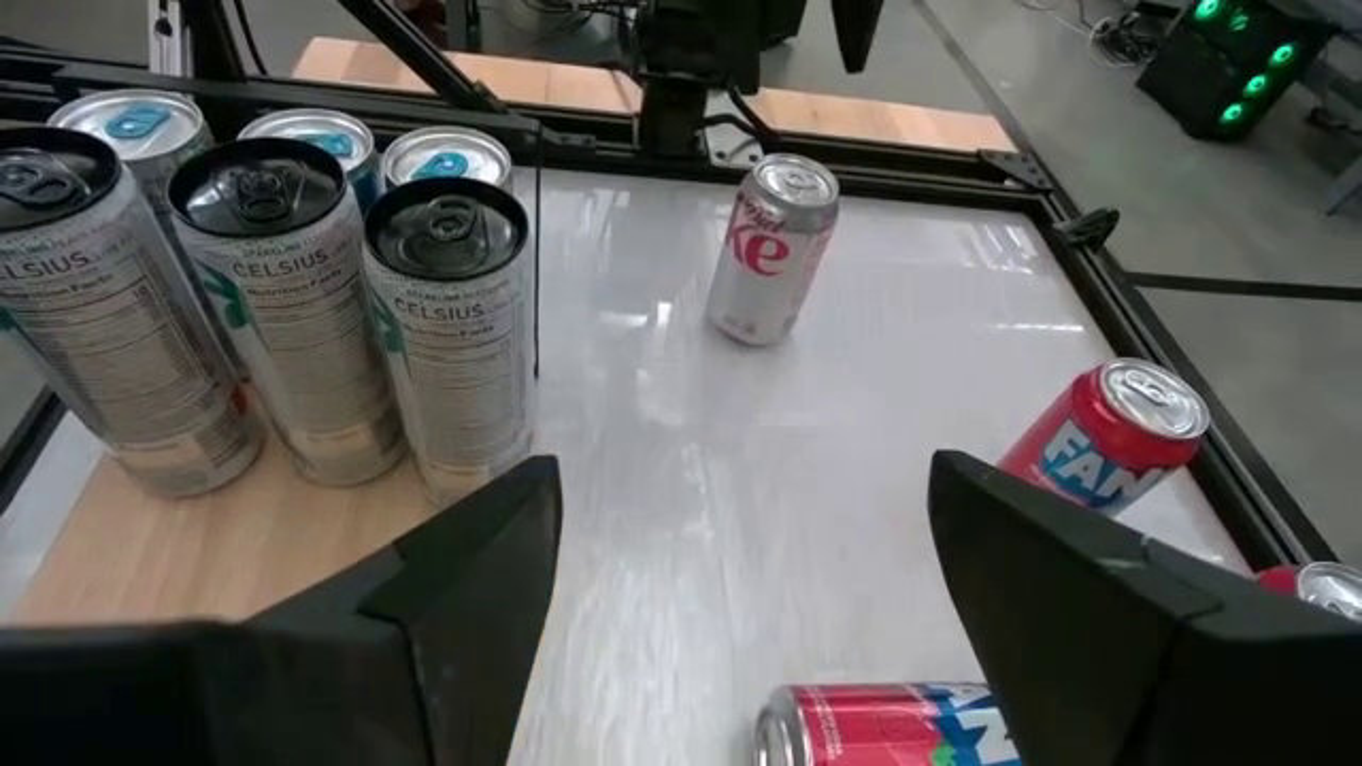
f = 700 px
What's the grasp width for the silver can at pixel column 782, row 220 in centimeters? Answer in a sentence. The width of the silver can at pixel column 782, row 220 is 6 cm.
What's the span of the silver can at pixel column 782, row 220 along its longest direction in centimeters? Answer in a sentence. The true length of the silver can at pixel column 782, row 220, not its pixel size, is 13 cm.
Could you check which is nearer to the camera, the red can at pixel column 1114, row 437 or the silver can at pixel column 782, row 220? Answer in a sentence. Weighing the red can at pixel column 1114, row 437 against the silver can at pixel column 782, row 220 for camera distance, the nearer is the red can.
